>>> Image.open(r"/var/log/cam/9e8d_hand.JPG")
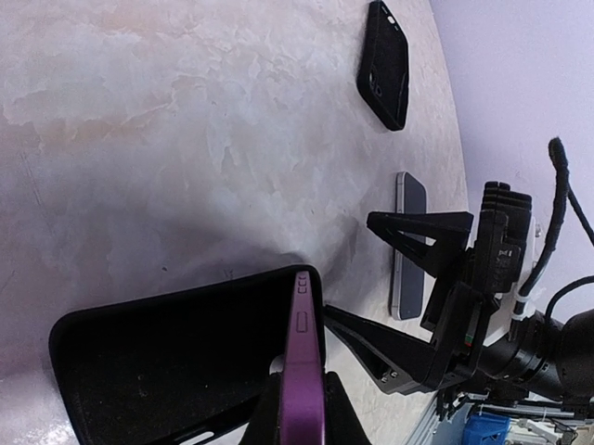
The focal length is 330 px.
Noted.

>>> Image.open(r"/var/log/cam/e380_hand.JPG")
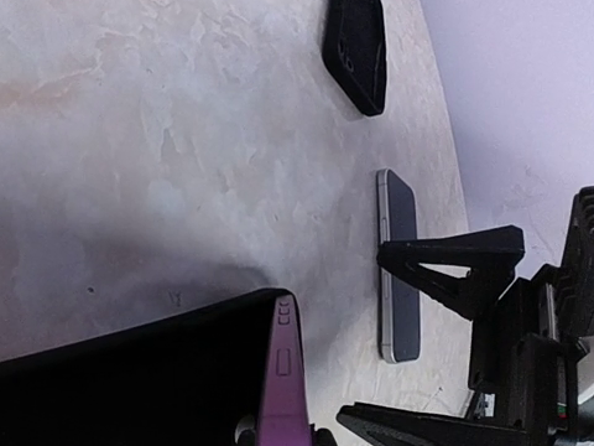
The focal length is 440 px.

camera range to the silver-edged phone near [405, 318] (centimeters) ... 32
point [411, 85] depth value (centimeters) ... 46
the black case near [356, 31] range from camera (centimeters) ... 32
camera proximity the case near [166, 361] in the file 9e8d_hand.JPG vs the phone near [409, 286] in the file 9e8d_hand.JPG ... case
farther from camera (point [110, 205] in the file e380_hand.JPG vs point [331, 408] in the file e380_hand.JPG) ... point [331, 408] in the file e380_hand.JPG
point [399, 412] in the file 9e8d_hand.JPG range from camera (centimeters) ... 32
